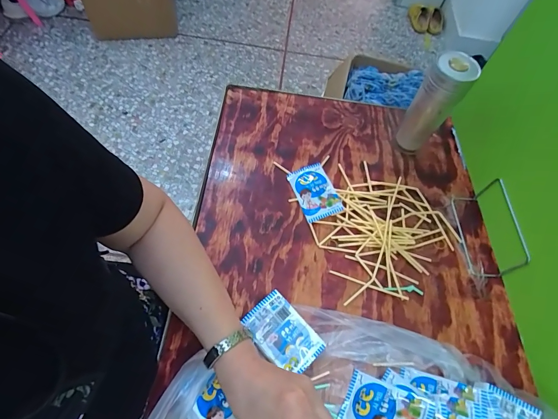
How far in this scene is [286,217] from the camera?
0.562 meters

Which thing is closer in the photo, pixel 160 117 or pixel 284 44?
pixel 160 117

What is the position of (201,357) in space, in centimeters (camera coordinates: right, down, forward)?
(-10.0, 19.1, 41.6)

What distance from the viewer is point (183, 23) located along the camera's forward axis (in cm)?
180.6

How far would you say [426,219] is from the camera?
569mm

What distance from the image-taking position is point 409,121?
1.984ft

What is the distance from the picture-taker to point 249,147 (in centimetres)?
62.5

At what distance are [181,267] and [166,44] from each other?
1.724 meters

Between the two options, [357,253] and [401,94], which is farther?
[401,94]

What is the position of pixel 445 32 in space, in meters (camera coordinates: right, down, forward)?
(0.866, -0.921, 1.682)

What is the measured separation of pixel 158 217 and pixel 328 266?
0.918 feet

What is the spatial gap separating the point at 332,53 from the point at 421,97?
1.317 m

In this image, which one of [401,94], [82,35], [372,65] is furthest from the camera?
[82,35]

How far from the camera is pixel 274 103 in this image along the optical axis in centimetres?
69.3

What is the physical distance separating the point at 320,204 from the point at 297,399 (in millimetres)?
341

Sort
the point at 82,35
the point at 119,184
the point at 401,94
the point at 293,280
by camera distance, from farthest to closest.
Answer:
1. the point at 82,35
2. the point at 401,94
3. the point at 293,280
4. the point at 119,184

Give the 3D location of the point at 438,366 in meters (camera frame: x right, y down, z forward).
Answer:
(0.224, 0.221, 0.453)

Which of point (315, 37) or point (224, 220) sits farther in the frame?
point (315, 37)

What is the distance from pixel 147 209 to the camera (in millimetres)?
352

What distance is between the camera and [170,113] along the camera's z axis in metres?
1.477

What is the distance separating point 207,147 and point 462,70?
108.7cm

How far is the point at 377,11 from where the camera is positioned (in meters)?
1.807

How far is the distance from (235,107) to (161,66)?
3.857 ft
